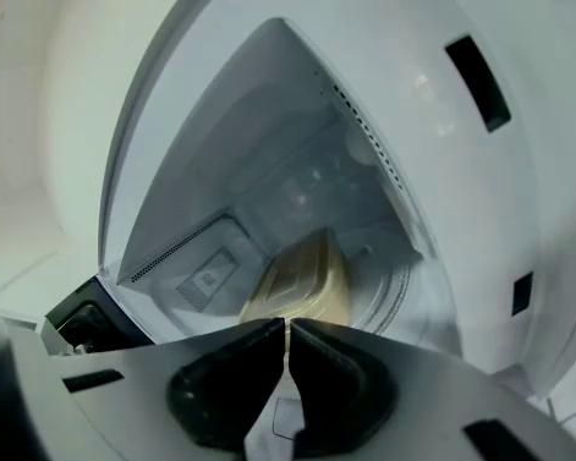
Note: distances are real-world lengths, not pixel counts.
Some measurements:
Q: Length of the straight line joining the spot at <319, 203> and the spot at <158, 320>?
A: Straight line: 12.1 in.
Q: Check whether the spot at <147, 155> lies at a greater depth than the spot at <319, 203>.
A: nope
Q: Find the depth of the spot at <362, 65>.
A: 1.3 in or so.
